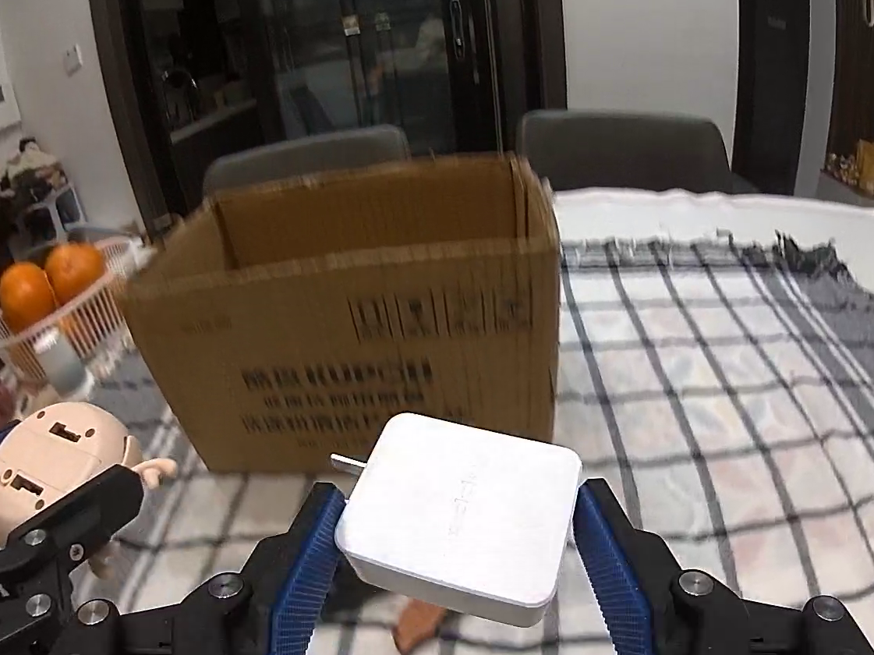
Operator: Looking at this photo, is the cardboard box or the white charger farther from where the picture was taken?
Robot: The cardboard box
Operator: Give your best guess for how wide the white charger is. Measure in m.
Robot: Roughly 0.052 m
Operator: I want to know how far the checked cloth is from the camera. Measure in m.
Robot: Roughly 0.317 m
